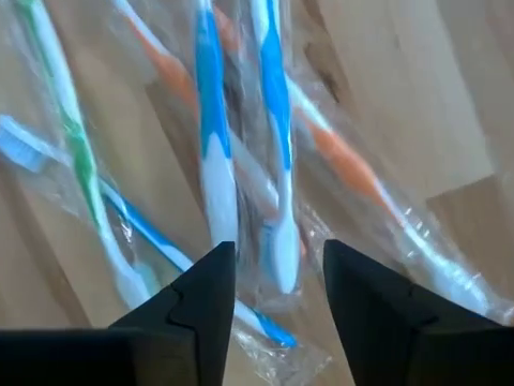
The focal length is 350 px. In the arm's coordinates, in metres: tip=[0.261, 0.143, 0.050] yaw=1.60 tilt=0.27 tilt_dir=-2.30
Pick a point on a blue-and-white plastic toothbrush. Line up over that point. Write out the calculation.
Blue-and-white plastic toothbrush: at (217, 178)
Going straight down, the gripper lands at: (296, 217)
Offset right in the image: about -0.035 m
Offset up in the image: about 0.017 m
Image right, in the arm's axes = (cos(yaw), sin(yaw)) = (cos(1.60), sin(1.60)) = (-0.029, 1.000)
Image up, in the arm's axes = (-sin(yaw), cos(yaw)) = (-1.000, -0.029)
Move = offset right * image right + offset up * image up = -0.035 * (-0.029, 1.000) + 0.017 * (-1.000, -0.029) = (-0.016, -0.035) m
Goal = tip + move = (0.261, 0.143) + (-0.016, -0.035) = (0.245, 0.108) m
Length of the move = sqrt((-0.016)^2 + (-0.035)^2) = 0.038 m
Lined up before the move (within 0.02 m)? 0.038 >= 0.02, so no
